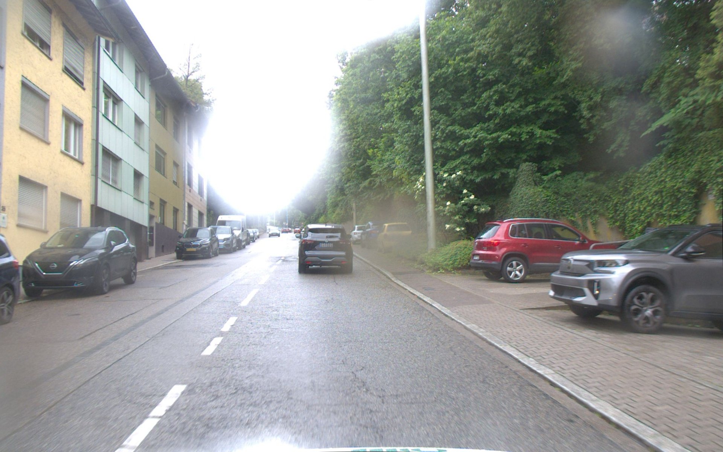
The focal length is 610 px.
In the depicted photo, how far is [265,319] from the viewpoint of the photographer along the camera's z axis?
10.3 meters

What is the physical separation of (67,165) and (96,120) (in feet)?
11.1

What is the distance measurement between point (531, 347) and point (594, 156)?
1636 cm

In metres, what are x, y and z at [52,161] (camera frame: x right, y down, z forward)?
(-10.32, -1.91, 19.96)

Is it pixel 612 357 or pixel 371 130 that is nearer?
pixel 612 357

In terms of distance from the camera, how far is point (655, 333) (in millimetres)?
8664

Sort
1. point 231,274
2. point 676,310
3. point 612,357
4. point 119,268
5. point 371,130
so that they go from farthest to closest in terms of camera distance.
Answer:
point 371,130 > point 231,274 > point 119,268 > point 676,310 > point 612,357

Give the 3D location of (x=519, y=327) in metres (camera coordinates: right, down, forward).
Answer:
(2.31, 1.53, 9.26)

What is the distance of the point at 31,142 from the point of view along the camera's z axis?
18.4m

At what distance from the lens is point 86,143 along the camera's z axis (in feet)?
75.4

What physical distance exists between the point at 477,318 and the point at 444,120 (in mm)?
12341

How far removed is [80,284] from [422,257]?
35.2 feet

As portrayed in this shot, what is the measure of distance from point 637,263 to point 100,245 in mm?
11874

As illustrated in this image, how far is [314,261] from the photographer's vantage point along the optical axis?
19374 millimetres

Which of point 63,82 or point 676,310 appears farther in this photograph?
point 63,82

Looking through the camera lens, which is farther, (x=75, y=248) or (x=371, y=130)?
(x=371, y=130)

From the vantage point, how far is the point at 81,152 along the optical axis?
22.8 metres

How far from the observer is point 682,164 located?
54.8 ft

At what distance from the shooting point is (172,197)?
122 ft

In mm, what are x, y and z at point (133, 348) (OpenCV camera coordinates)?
(-3038, 1557, 7879)

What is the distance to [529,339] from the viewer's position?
27.0 feet

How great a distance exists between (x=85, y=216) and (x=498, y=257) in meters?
15.5

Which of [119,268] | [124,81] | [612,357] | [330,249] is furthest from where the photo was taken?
[124,81]
